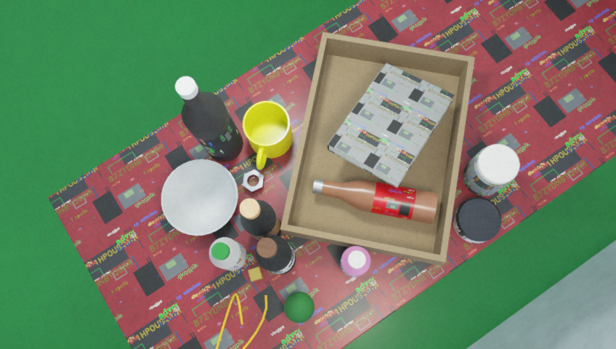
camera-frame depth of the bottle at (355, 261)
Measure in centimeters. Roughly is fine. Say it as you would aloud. eighty-nine centimetres
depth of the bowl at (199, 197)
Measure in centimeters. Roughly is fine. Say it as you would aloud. one hundred four centimetres
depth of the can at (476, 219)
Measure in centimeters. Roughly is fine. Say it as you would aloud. ninety-eight centimetres
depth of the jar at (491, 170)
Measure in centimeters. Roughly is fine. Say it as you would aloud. ninety-two centimetres
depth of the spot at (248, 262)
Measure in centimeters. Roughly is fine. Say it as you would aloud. one hundred one centimetres
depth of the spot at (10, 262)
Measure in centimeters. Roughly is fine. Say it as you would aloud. one hundred ninety centimetres
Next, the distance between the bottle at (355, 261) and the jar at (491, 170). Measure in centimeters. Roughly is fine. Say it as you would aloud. twenty-nine centimetres
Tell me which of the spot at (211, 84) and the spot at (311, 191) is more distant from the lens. the spot at (211, 84)
